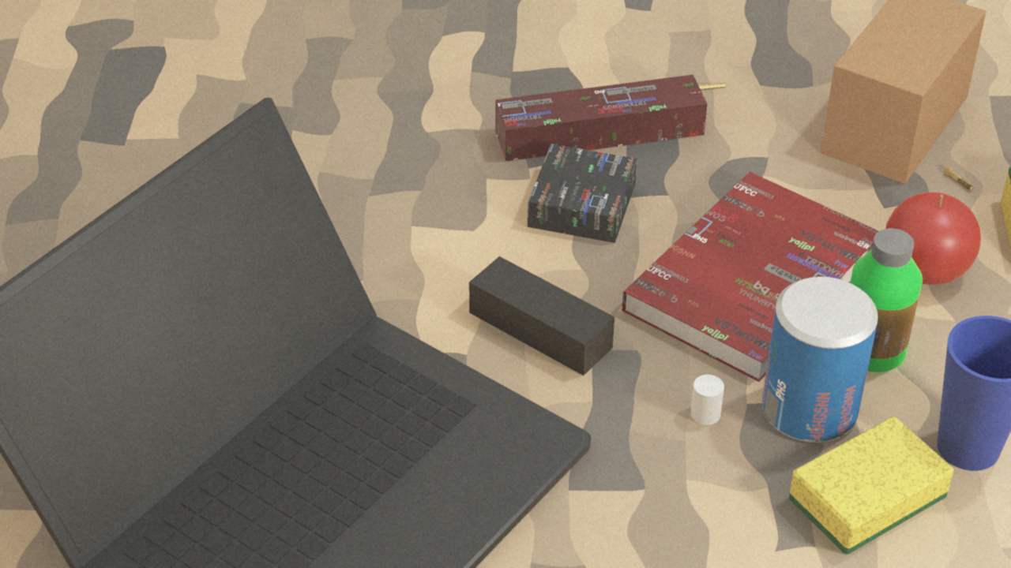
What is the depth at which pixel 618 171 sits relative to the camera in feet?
5.107

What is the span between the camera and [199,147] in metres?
1.330

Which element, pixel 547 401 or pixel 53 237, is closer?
pixel 547 401

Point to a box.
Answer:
(600, 117)

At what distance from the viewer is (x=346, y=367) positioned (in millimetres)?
1407

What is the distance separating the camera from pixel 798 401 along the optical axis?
1.338 m

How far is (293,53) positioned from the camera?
5.679 feet

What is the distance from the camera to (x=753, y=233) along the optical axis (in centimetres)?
150.9

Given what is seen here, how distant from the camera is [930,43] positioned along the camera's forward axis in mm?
1578

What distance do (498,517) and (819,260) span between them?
37.2 centimetres

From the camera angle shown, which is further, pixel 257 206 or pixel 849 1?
pixel 849 1

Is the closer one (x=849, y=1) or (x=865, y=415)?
(x=865, y=415)

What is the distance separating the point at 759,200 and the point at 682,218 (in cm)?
6.8

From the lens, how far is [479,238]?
1537 mm

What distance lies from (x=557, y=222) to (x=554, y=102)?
136 millimetres

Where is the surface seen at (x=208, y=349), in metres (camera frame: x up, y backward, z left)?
(-0.048, -1.337, 0.220)

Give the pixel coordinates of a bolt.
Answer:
(957, 178)

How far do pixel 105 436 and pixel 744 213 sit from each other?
572mm

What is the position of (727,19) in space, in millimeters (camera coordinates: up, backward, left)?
(260, -1774, -219)
